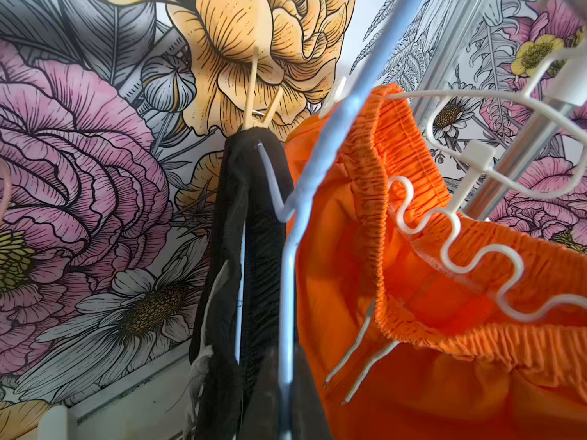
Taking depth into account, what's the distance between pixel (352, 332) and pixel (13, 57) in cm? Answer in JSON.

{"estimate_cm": 34.1}

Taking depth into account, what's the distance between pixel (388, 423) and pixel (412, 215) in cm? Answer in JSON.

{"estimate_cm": 19.8}

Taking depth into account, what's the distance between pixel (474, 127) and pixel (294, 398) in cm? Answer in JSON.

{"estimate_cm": 63.2}

